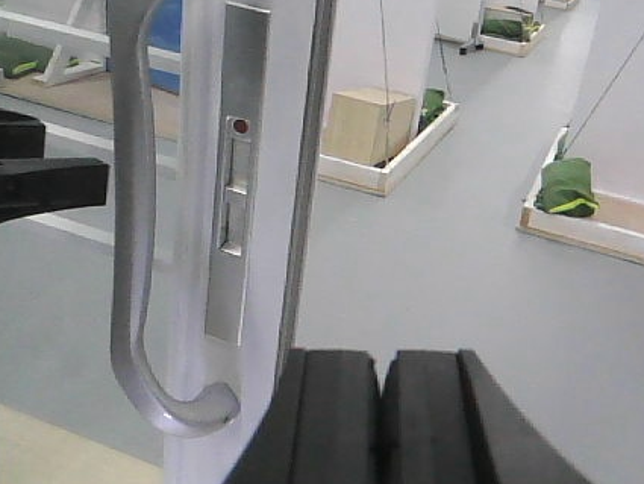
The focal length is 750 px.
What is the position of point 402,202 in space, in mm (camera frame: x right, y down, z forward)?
(281, -138, 2618)

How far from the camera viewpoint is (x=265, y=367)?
19.14 inches

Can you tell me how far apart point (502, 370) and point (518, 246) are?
27.02 inches

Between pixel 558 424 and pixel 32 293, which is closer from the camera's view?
pixel 32 293

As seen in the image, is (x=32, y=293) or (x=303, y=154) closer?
(x=303, y=154)

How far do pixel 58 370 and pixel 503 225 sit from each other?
214.4cm

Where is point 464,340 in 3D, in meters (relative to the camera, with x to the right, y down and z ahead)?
(0.372, 0.259, 1.952)

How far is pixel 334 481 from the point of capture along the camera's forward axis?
0.084 metres

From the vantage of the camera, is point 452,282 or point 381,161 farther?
point 381,161

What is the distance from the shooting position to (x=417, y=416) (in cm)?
9.7

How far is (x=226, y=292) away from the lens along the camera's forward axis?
1.551 ft

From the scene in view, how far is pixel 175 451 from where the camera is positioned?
0.552 metres

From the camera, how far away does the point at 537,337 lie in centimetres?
196.7

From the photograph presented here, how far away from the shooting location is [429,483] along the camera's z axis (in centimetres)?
8.6

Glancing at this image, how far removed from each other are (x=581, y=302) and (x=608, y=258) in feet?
1.145

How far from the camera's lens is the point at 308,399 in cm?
9.9

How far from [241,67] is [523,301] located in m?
1.847

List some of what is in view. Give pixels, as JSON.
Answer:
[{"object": "cardboard box", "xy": [375, 116]}]
